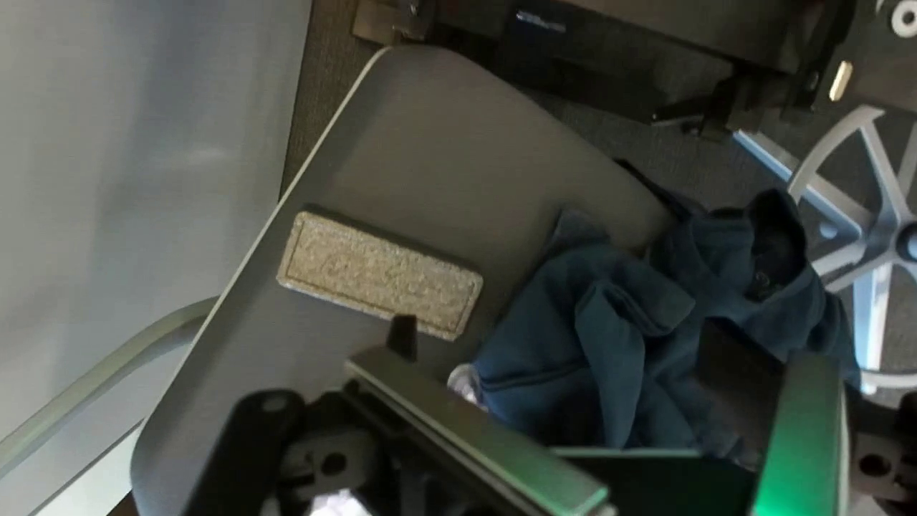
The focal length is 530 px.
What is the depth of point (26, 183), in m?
0.420
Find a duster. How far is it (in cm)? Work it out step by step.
Pixel: (379, 275)
Opposite edges: (287, 243), (474, 305)
Apparent size = sqrt((474 - 287)**2 + (305 - 243)**2) = 197 px
Actual size ~ 12.4 cm
Depth = focal length * actual size / apparent size = 530 * 12.4 / 197 = 33.4 cm
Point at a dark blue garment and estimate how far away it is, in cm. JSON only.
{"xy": [617, 343], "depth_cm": 30.3}
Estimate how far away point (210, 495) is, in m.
0.079
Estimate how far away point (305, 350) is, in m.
0.376
